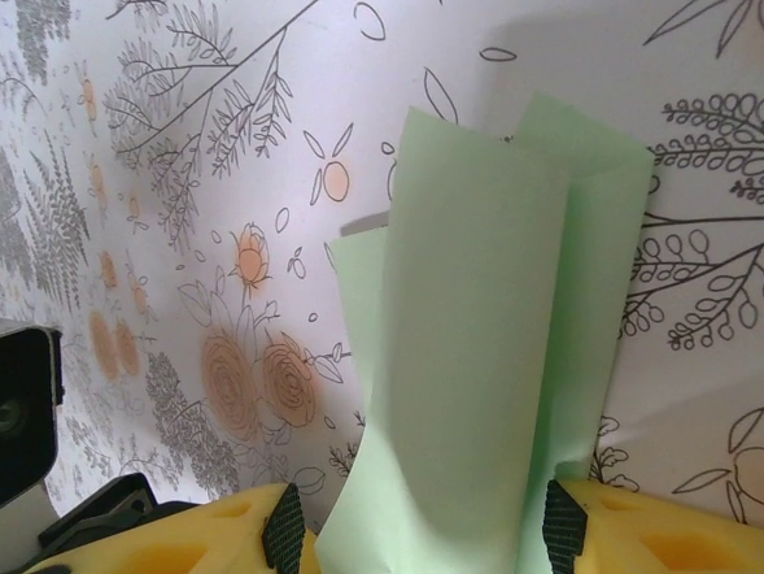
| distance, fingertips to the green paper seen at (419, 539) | 1.4 centimetres |
